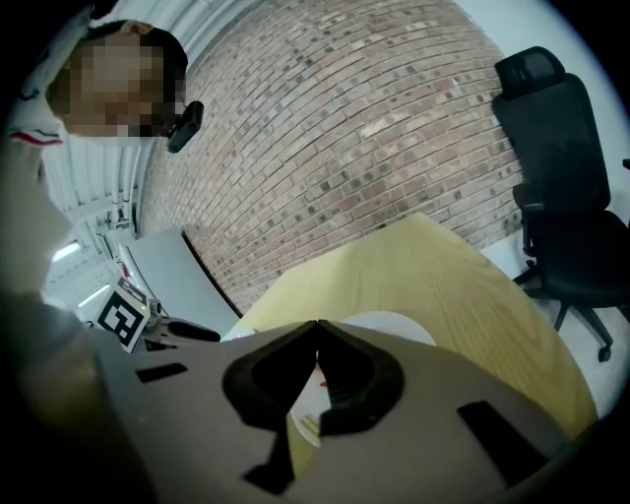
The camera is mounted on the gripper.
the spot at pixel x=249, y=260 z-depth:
102 cm
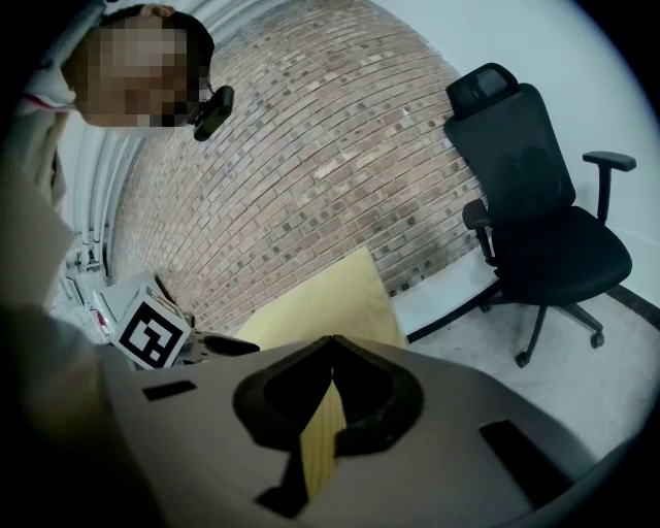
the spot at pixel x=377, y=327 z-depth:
18 cm
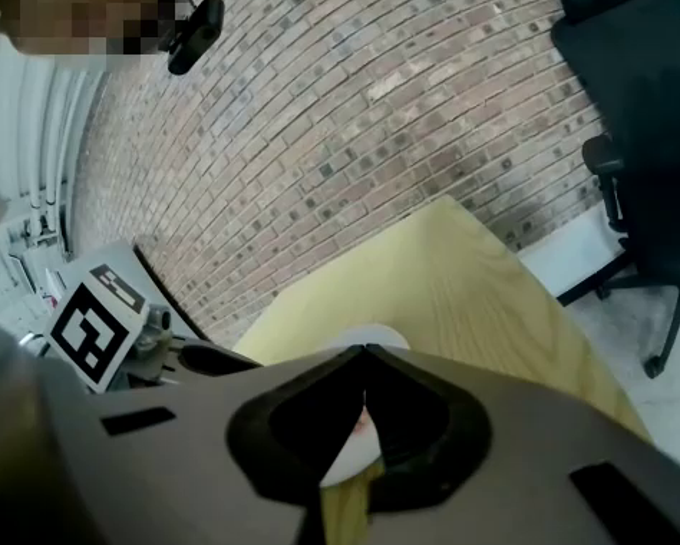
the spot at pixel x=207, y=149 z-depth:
75 cm
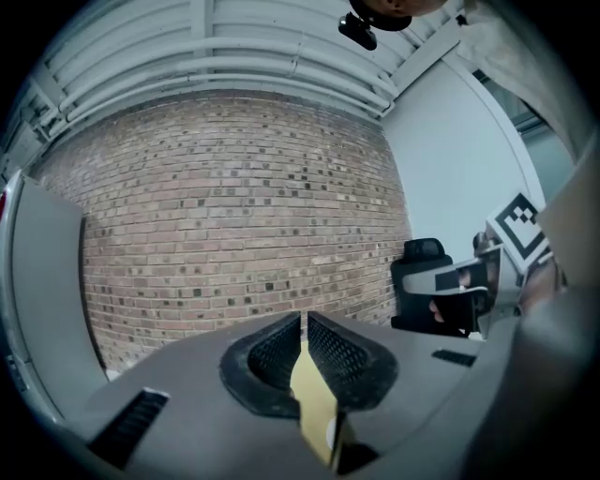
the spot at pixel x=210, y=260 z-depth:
65 cm
